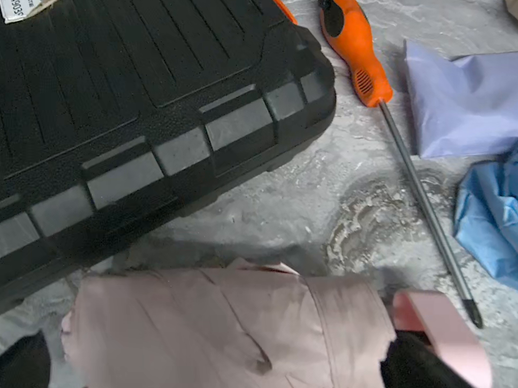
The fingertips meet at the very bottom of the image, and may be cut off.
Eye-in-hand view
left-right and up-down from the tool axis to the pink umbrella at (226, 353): right 0.3 cm / down 5.2 cm
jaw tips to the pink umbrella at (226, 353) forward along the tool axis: 4.0 cm
